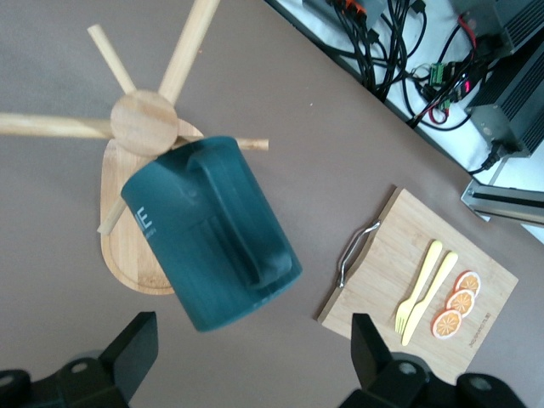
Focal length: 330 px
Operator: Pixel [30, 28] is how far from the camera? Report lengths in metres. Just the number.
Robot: 0.337
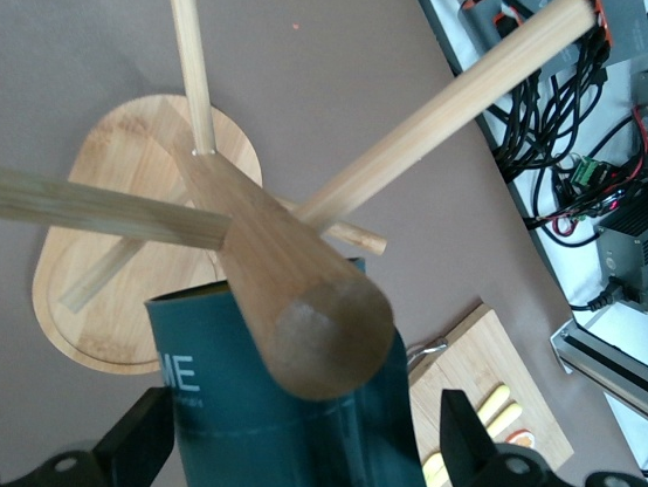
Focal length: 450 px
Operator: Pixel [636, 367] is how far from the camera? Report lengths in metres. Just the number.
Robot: 0.485
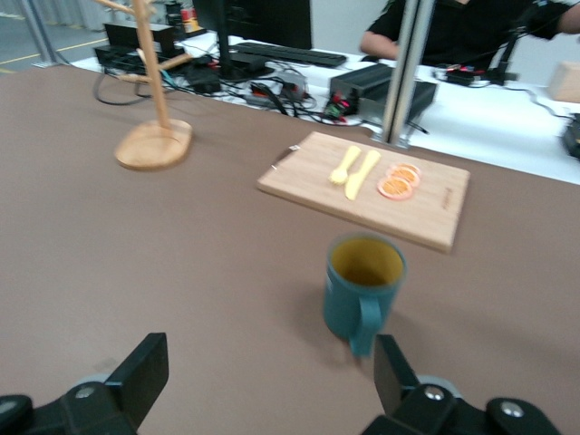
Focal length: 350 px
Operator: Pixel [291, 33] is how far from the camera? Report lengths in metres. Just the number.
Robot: 1.049
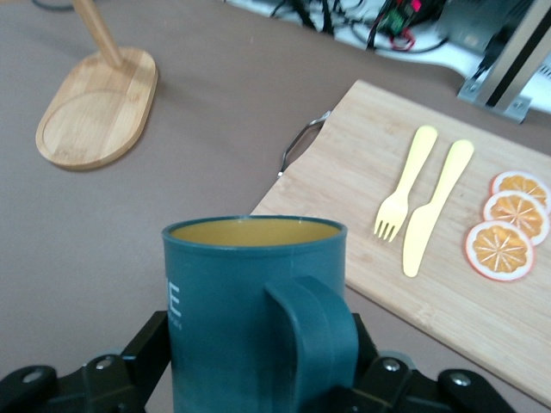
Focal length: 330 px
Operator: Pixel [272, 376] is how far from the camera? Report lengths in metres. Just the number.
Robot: 0.109
